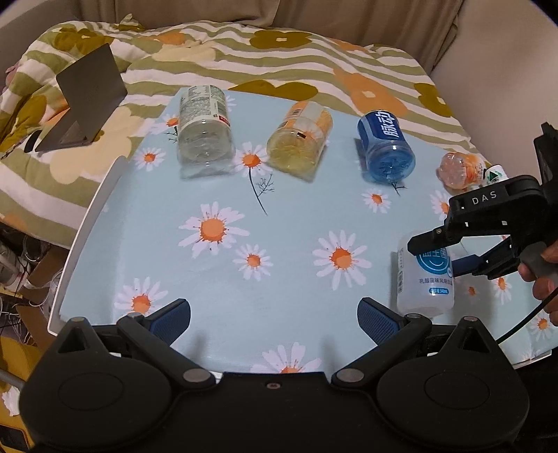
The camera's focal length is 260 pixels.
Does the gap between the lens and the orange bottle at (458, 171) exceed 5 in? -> Yes
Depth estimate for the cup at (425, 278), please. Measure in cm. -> Roughly 20.2 cm.
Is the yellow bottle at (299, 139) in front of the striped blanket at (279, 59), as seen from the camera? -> Yes
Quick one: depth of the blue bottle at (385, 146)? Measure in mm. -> About 271 mm.
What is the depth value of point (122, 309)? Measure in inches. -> Maybe 7.9 in.
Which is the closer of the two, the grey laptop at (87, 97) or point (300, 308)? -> Point (300, 308) is nearer the lens.
